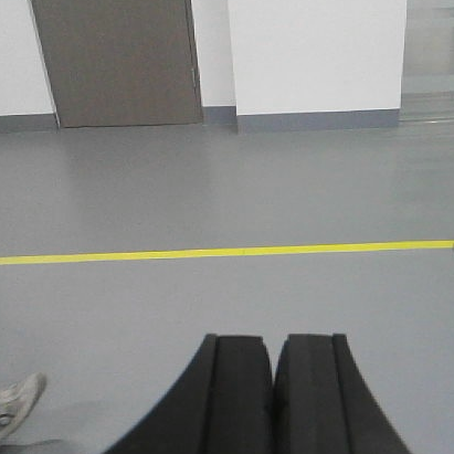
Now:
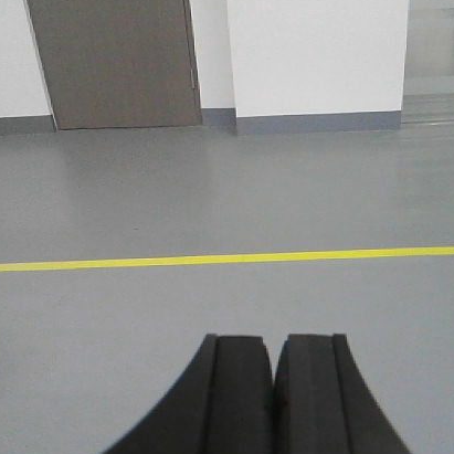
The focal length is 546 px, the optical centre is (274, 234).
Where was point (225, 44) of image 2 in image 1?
[226, 43]
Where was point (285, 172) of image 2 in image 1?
[285, 169]
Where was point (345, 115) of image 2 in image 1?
[344, 113]
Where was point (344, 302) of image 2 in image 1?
[342, 293]
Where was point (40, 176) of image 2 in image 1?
[43, 173]
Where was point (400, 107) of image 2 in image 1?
[398, 106]
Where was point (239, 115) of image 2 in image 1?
[239, 113]
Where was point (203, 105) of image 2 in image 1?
[204, 103]
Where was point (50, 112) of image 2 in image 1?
[53, 110]
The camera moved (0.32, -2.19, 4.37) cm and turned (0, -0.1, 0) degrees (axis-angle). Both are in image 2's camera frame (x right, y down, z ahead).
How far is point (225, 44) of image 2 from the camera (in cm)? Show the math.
Match in image 1: (226, 43)
Lens distortion: small
With the camera's turn undone = (226, 43) rotated by (0, 0.1, 0) degrees = (227, 43)
Parallax in x = 227 − 225 = 2 px, too small to triangulate
Estimated depth ≈ 317.1 cm
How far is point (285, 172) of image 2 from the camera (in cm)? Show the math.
Match in image 1: (285, 169)
Lens distortion: small
With the camera's turn undone = (285, 169) rotated by (0, 0.1, 0) degrees = (286, 169)
Parallax in y = 169 − 172 = -3 px, too small to triangulate
Estimated depth ≈ 262.5 cm
